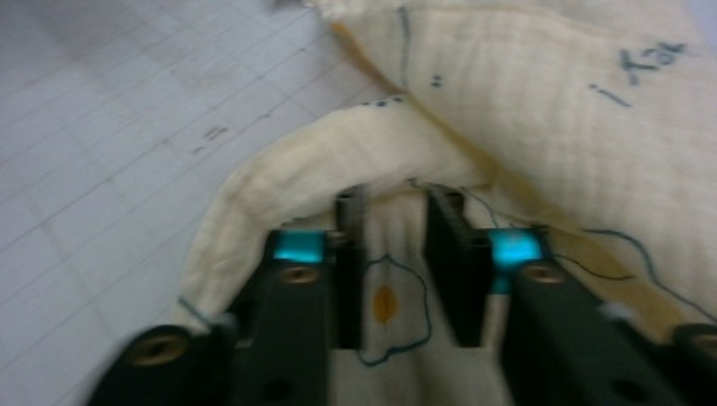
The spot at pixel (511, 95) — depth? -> 4.2 inches
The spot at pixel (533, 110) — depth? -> 4.1 inches
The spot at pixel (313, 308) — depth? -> 2.3 inches
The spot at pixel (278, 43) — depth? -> 6.6 inches
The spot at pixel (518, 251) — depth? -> 2.9 inches
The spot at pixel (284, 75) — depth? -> 6.1 inches
